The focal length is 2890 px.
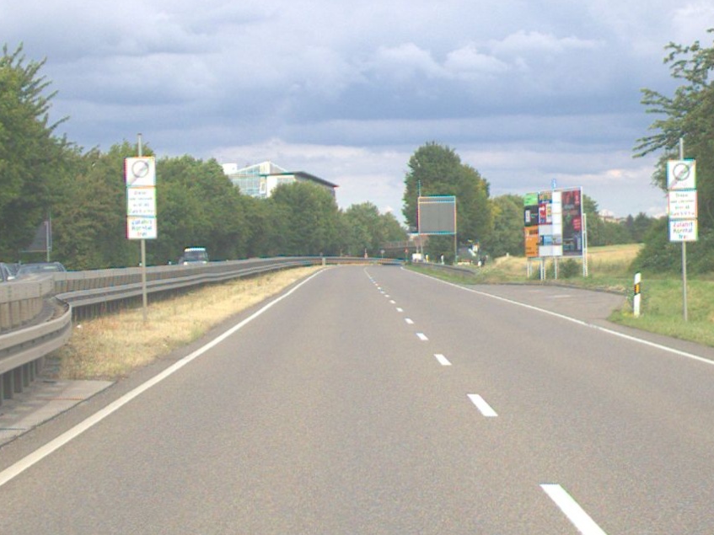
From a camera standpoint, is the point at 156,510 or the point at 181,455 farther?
the point at 181,455

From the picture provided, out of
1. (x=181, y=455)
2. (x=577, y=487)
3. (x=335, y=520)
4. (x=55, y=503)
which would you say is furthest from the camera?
(x=181, y=455)

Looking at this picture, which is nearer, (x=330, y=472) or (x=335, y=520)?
(x=335, y=520)

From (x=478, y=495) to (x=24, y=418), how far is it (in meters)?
8.76

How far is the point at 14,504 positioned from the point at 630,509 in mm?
3628

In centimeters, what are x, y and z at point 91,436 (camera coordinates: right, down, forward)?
(-213, 135, 2324)

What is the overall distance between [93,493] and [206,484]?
37.1 inches

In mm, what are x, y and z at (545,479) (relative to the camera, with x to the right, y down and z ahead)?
(1235, 1383, 18915)

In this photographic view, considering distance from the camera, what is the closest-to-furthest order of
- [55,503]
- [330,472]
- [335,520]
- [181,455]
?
[335,520], [55,503], [330,472], [181,455]

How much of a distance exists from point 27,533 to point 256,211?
148 ft

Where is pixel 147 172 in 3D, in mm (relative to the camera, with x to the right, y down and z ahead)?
(-4341, -1962, 59788)

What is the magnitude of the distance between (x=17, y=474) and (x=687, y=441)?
614cm

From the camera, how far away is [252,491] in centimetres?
1799

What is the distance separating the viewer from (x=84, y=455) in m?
21.1

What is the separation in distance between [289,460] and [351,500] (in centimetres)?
308

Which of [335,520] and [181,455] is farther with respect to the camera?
[181,455]

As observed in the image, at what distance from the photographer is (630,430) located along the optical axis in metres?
24.1

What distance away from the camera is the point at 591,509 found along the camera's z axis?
1676cm

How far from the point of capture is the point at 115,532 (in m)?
15.4

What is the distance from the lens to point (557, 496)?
17690 millimetres

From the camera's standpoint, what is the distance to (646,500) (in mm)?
17505

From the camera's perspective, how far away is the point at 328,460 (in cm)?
2048

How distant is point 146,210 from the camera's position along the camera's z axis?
196 ft
